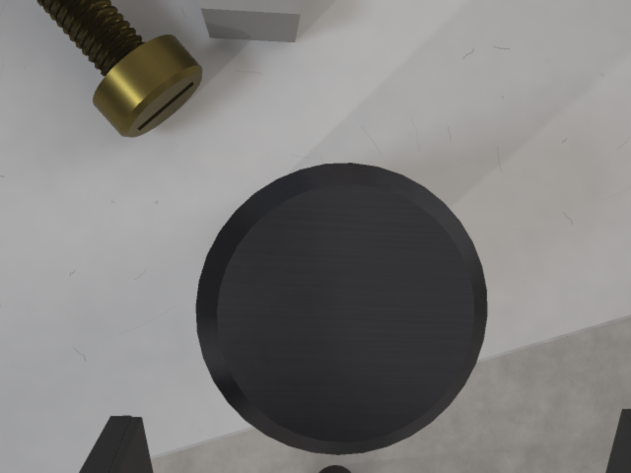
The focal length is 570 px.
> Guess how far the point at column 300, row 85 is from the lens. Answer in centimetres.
around 22.8 cm
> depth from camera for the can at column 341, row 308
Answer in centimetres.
around 9.8 cm
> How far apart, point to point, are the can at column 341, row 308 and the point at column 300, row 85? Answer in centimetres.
around 15.0 cm
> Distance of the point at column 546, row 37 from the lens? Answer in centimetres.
around 23.7 cm
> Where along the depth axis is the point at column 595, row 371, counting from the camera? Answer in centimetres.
around 122.2 cm
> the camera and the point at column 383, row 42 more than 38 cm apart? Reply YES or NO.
NO
